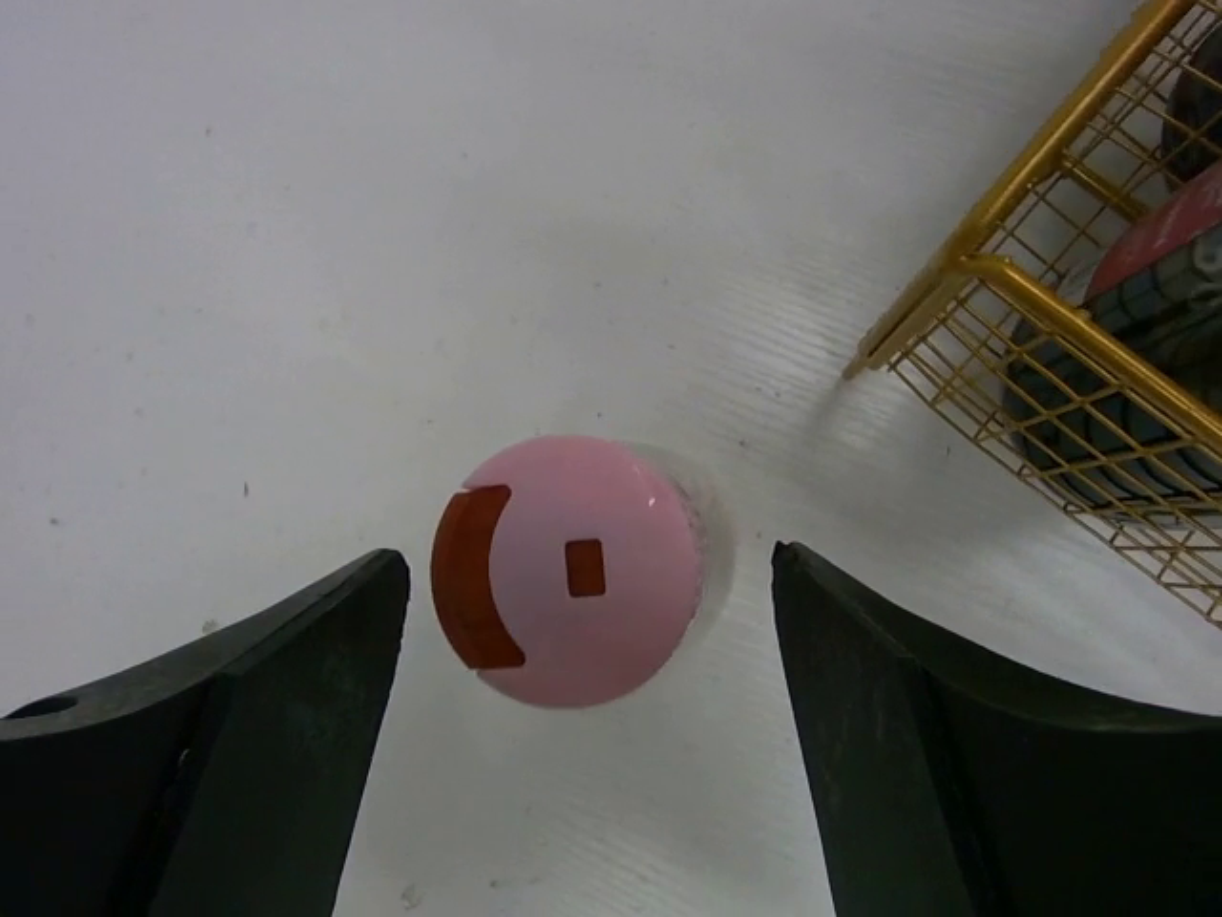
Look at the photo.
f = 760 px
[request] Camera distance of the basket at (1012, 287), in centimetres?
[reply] around 11.1 centimetres
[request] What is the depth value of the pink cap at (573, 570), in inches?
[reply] around 4.9 inches
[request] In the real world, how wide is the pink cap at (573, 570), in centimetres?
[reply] around 4.6 centimetres
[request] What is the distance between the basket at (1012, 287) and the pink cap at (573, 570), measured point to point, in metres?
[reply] around 0.080 metres
